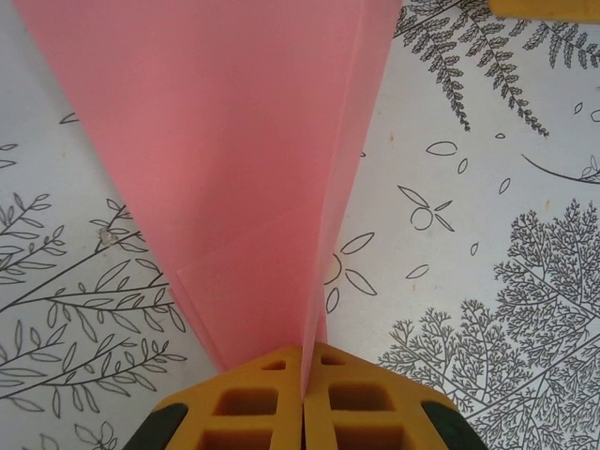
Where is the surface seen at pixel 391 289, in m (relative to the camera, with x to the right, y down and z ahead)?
(0.026, 0.018, 0.102)

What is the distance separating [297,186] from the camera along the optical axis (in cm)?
9.4

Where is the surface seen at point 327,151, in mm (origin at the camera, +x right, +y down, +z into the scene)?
(8, -19, 96)

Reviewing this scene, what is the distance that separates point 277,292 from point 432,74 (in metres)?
0.075

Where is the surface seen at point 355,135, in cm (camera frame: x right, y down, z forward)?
(1.6, -2.4, 9.9)

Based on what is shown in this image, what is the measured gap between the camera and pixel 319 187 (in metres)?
0.096

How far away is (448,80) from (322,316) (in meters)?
0.076

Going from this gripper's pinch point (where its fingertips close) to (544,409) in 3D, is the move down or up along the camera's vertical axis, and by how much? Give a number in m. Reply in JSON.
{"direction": "down", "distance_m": 0.022}

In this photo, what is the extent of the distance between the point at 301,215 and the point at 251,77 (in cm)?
3.6

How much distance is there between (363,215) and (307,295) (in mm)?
26

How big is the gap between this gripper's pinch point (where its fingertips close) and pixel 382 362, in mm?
24

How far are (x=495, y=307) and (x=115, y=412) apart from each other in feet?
0.351

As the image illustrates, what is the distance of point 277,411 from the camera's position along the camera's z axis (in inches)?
2.41

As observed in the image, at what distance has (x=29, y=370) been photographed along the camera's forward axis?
0.083 metres

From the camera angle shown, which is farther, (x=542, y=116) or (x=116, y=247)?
(x=542, y=116)

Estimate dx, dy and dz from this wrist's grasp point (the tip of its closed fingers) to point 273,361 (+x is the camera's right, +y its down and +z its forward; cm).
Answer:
(-0.7, -0.5, -1.3)

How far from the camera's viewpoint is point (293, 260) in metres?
0.094

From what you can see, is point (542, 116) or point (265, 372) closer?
point (265, 372)

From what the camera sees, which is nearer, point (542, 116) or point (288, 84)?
point (288, 84)

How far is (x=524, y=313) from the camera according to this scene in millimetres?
112

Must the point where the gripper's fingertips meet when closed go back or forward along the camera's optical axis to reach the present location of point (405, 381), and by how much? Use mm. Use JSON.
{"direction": "back", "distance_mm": 23}

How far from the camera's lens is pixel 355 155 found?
0.326 ft

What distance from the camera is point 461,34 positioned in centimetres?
10.7

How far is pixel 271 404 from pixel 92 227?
0.185 feet

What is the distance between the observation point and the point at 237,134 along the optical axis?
0.090 m
